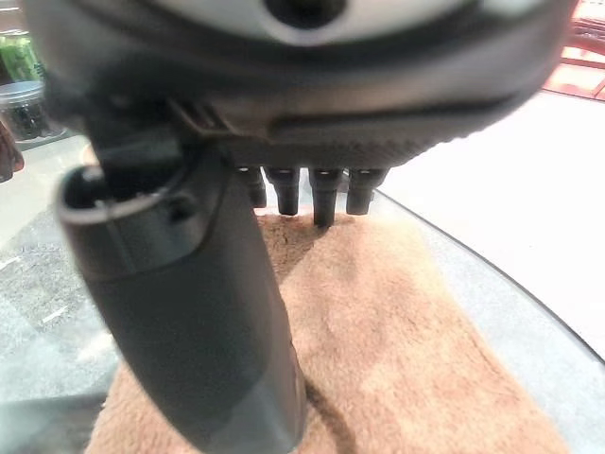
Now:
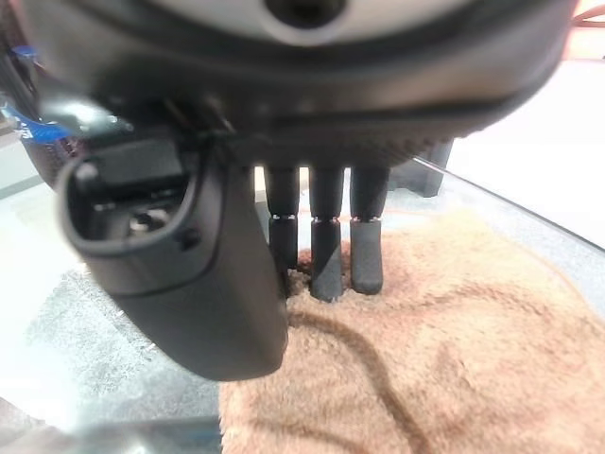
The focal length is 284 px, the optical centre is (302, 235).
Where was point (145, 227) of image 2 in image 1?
moved
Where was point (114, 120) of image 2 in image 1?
moved
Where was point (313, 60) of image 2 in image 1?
on the gripper
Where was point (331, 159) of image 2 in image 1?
on the gripper
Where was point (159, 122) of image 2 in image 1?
on the gripper
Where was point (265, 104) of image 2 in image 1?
on the gripper
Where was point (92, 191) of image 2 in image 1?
on the gripper
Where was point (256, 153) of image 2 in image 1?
on the gripper
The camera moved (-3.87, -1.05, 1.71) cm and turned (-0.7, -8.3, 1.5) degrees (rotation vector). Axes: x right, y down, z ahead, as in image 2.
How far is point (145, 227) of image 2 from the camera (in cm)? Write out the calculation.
In image 1: it moved, so can't triangulate
Estimated depth ≈ 4.9 cm
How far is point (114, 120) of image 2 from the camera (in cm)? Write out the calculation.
In image 1: it moved, so can't triangulate
Estimated depth ≈ 4.8 cm
